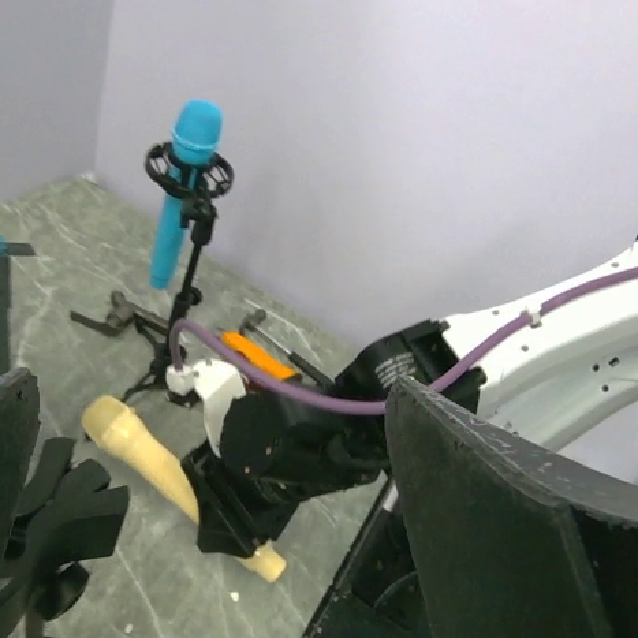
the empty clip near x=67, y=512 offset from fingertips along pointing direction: 1.5cm.
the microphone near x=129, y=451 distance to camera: 53.5cm.
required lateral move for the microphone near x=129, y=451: Left.
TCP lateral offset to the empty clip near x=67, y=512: 6.9cm left.
